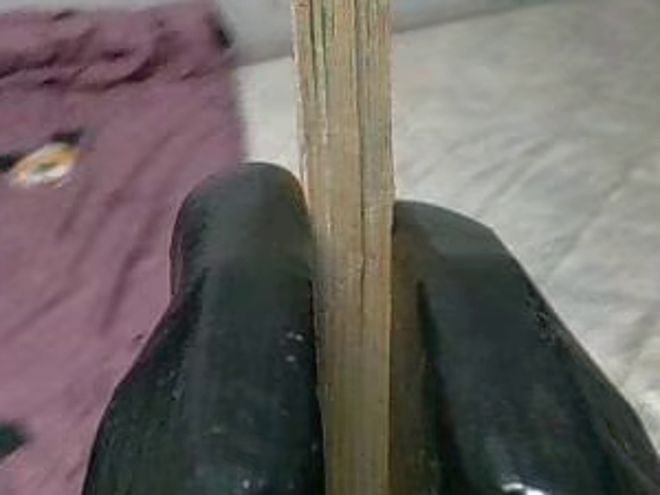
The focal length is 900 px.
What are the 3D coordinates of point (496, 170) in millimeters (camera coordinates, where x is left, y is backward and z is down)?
(-165, -899, -78)

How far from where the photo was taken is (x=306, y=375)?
0.065 metres

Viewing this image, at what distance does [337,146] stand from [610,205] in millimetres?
781

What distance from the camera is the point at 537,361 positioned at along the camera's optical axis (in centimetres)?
6.8

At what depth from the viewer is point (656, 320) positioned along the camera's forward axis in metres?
0.683

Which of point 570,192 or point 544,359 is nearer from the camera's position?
point 544,359

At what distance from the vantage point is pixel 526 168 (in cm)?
89.5

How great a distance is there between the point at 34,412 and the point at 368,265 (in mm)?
631

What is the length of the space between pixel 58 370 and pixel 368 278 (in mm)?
654

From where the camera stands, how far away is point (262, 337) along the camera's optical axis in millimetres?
66

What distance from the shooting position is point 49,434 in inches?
25.18

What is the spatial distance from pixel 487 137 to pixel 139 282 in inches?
16.34

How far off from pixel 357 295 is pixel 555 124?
928 millimetres

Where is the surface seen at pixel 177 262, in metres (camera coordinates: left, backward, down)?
(0.014, -0.082, 0.001)

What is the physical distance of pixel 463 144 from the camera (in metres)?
0.958

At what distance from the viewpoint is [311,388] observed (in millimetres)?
65

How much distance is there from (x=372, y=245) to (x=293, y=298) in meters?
0.016

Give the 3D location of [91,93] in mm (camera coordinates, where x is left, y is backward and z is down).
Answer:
(310, -1125, -199)

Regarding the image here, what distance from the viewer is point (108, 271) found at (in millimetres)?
794
